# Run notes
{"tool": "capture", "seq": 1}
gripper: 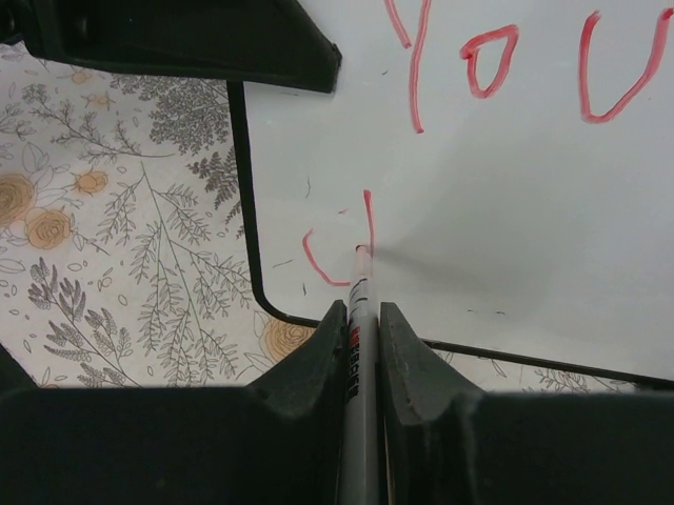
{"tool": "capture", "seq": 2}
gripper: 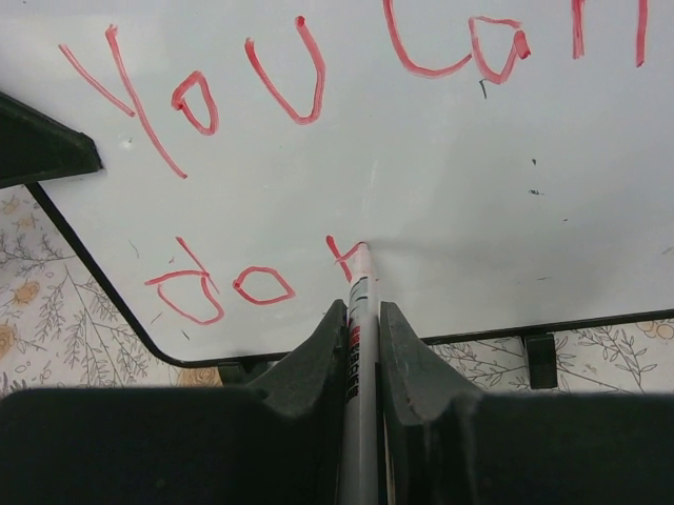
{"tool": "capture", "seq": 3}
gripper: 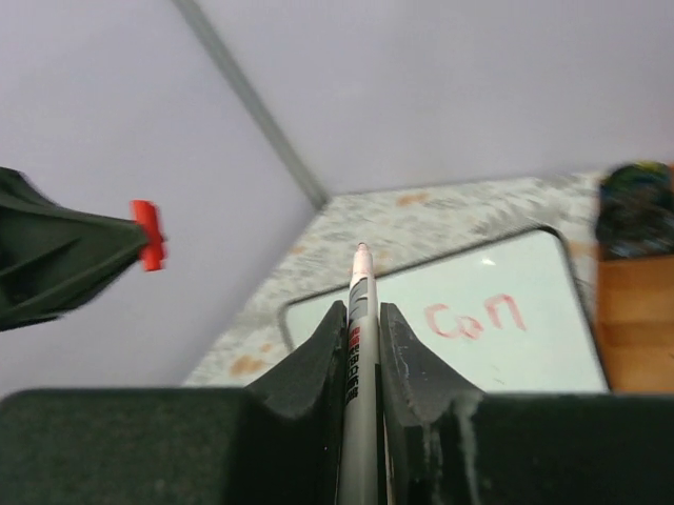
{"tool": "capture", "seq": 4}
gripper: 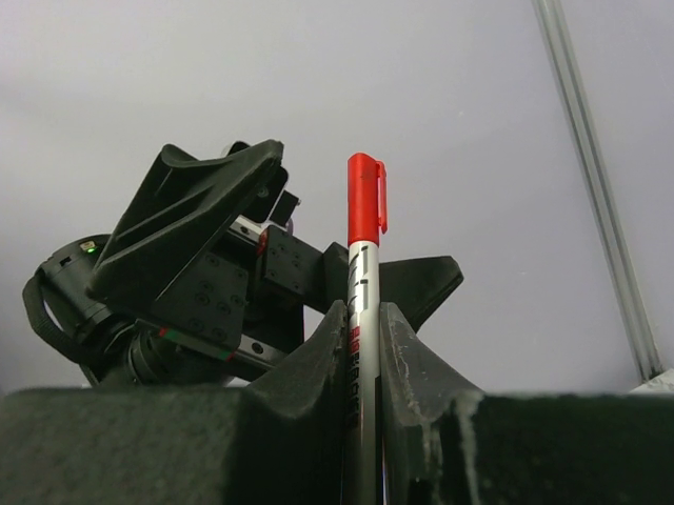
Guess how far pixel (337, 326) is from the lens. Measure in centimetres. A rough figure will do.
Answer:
About 12 cm.
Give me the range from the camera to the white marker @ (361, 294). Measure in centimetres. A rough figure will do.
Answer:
About 14 cm.
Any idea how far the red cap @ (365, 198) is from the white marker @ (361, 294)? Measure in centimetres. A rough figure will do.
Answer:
About 4 cm.
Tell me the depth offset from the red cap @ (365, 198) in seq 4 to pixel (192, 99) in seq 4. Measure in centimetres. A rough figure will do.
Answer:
About 52 cm.
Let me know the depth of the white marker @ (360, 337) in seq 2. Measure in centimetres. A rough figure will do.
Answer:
About 12 cm.
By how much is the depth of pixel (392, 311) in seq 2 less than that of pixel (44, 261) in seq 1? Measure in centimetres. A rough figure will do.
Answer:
15 cm.
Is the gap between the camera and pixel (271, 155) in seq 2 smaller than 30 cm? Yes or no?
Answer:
Yes.
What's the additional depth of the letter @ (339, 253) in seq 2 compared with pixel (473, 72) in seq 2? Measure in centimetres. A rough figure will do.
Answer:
About 5 cm.
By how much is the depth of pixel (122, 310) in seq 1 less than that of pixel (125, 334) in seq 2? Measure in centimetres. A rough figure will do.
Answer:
4 cm.
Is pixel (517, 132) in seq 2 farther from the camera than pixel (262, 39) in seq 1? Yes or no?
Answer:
Yes.
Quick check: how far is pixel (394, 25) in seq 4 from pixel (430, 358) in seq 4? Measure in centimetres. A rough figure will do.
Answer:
About 75 cm.
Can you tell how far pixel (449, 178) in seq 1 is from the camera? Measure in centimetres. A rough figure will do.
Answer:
About 17 cm.
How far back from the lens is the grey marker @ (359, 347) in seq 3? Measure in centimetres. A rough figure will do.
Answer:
About 12 cm.
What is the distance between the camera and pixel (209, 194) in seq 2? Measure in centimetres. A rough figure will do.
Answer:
About 20 cm.
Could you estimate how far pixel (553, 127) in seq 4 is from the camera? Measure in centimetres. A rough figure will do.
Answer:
About 80 cm.
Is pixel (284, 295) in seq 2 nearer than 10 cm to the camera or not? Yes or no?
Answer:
No.
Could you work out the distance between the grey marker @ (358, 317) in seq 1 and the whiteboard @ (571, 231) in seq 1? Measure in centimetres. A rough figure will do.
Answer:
About 10 cm.
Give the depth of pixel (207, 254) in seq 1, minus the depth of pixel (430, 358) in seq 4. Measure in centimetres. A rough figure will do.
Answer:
19 cm.
